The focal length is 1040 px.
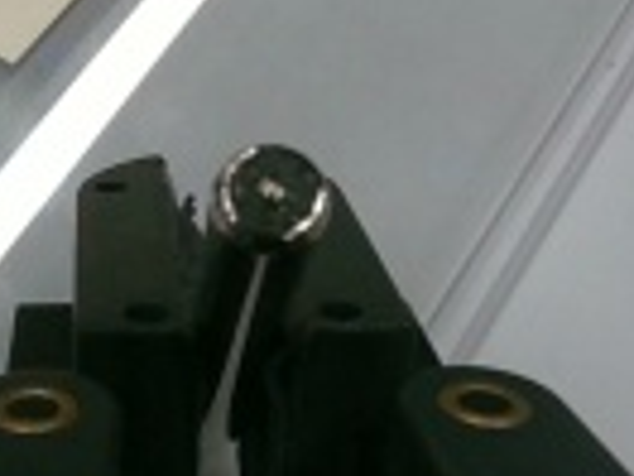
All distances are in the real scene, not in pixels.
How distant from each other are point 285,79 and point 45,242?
0.137ft

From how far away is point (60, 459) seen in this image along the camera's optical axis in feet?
0.227

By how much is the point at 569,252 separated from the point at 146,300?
0.231 ft

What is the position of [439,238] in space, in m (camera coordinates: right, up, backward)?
(0.015, 0.000, -0.138)

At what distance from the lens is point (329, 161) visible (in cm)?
14.2

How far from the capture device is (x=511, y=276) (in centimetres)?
13.7

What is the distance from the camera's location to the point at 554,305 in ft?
0.445

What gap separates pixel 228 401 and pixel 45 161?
2.29 inches

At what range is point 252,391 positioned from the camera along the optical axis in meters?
0.093

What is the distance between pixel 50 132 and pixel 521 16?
6.9 centimetres

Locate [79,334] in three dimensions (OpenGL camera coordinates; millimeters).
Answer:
(-19, -8, -81)

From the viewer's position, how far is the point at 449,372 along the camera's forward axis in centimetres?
8.4

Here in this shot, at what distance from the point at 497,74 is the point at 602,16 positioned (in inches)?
0.75

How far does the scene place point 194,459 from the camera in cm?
8.6

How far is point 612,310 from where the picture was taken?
0.447 feet

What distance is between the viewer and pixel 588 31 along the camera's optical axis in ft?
0.516

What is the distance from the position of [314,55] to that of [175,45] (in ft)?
0.065

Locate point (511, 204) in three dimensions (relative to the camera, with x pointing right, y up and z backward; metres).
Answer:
(0.024, 0.004, -0.142)
